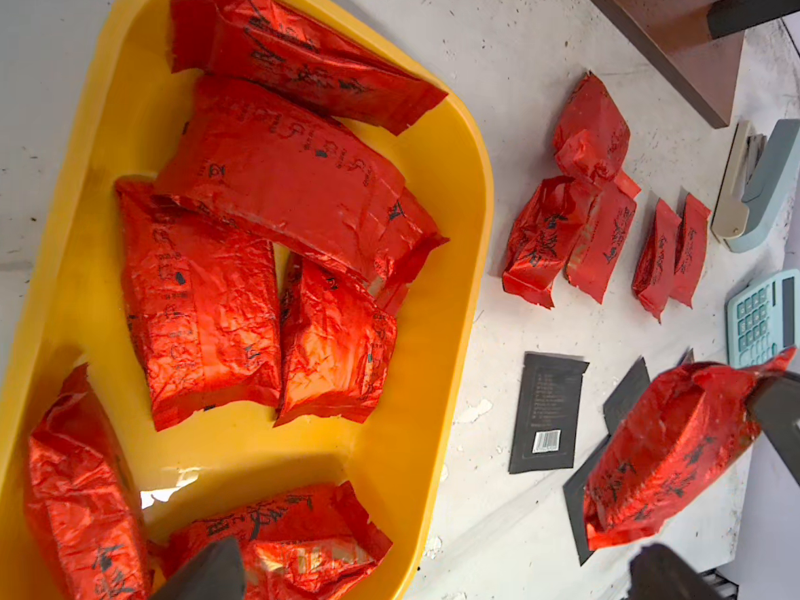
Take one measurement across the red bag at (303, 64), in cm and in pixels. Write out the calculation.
True span ≈ 3.5 cm
Edges: (294, 100), (316, 21)
Span in the image = √((316 - 294)² + (100 - 21)²) = 82 px
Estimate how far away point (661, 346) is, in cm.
49.1
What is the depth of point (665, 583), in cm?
8.2
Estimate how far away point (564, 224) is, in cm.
32.6
